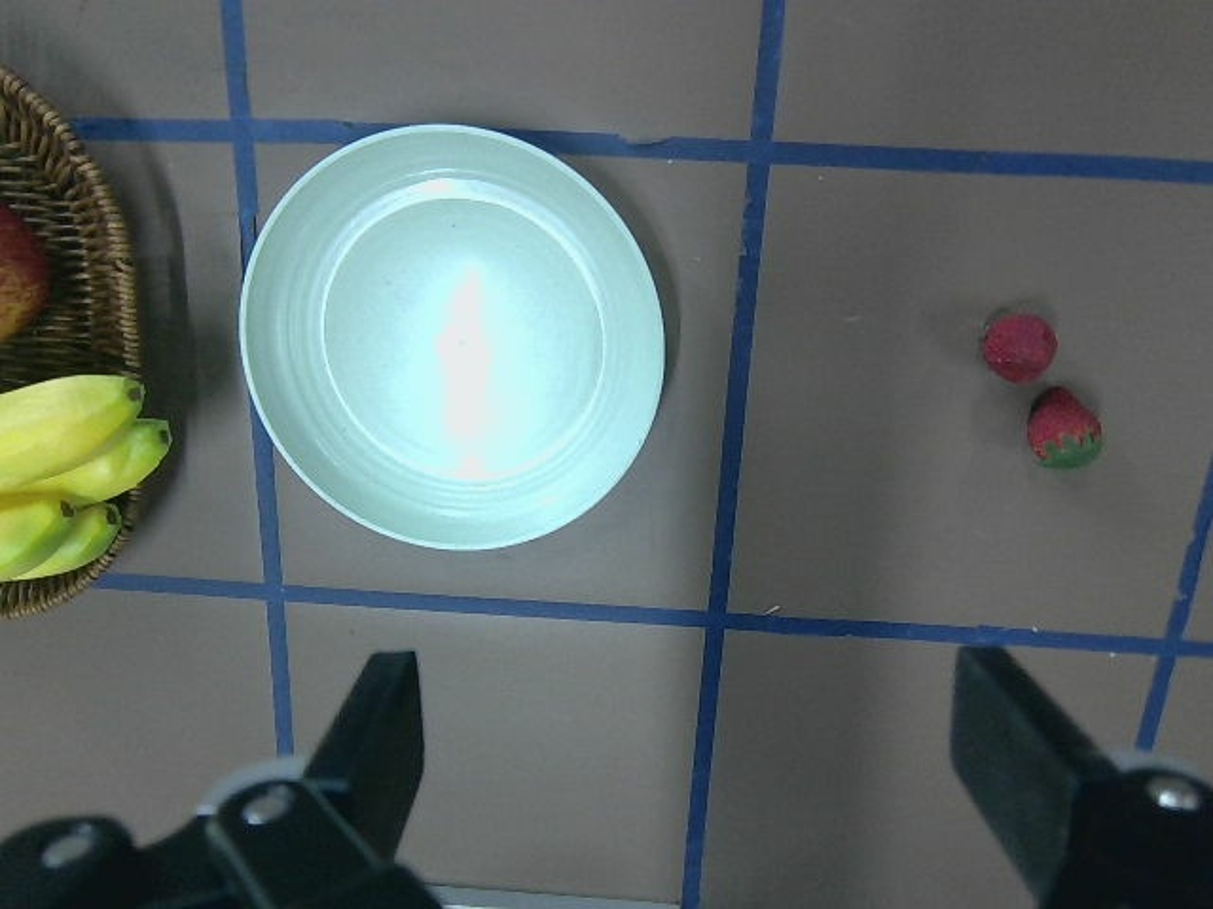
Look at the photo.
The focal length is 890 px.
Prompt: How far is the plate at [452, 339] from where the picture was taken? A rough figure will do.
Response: 43 centimeters

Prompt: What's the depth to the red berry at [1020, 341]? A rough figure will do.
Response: 40 centimeters

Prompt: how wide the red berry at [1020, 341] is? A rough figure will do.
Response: 3 centimeters

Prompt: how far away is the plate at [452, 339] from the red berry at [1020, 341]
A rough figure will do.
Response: 26 centimeters

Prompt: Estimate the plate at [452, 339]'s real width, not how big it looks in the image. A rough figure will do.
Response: 20 centimeters

